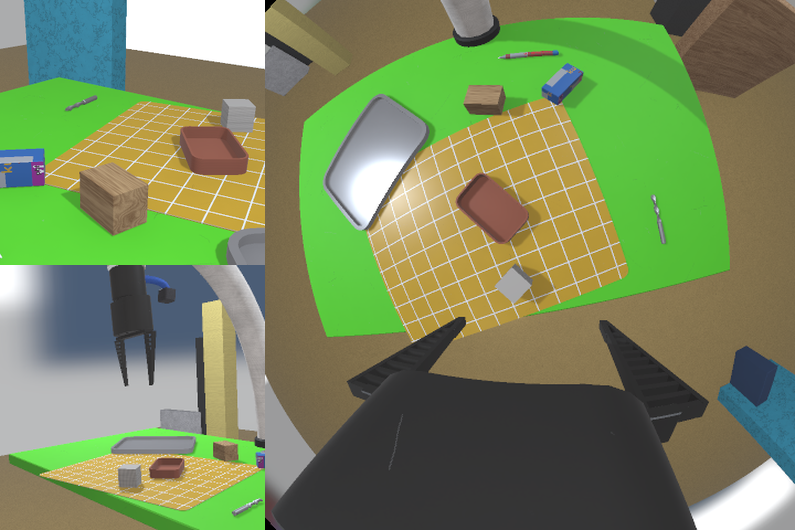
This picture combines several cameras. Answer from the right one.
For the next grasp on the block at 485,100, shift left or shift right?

Left.

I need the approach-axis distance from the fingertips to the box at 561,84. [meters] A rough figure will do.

Approx. 0.18 meters.

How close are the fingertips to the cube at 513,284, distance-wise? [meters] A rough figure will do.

Approx. 0.16 meters.

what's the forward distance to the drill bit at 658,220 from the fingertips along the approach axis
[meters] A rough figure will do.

Approx. 0.20 meters.

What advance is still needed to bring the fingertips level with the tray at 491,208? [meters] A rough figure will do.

Approx. 0.19 meters.

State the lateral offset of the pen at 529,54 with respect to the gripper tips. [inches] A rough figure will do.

1 inch to the left.

